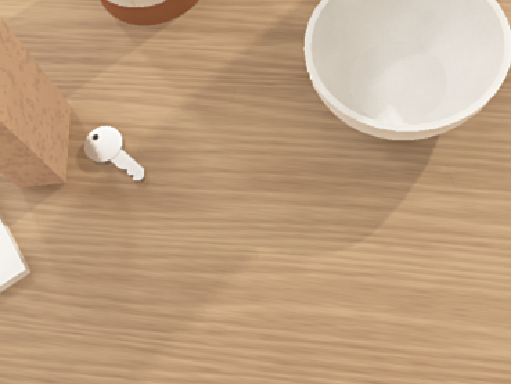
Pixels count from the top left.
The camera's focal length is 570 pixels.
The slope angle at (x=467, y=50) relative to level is 51°.
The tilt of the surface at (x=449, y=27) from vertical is 38°.
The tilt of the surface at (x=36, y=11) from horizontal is 0°.
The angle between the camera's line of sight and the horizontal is 66°.
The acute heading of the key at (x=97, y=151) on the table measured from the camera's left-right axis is 34°.
